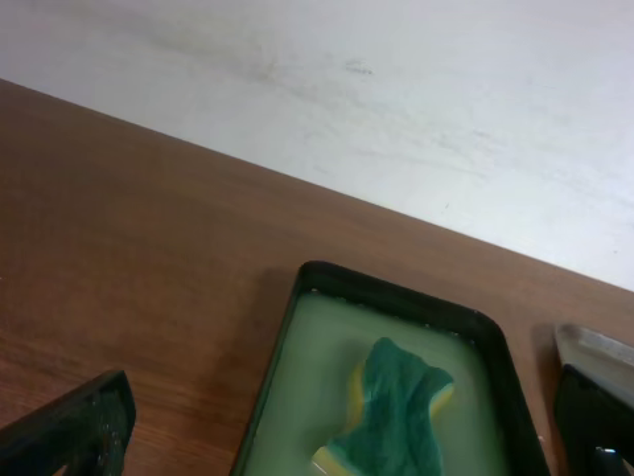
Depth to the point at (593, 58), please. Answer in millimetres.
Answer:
498
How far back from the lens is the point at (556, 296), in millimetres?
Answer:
553
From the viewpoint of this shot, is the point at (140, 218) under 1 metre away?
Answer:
Yep.
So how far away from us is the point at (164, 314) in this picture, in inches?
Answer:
13.3
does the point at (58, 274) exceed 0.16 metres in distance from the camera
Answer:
Yep.
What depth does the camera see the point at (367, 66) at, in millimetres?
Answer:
544
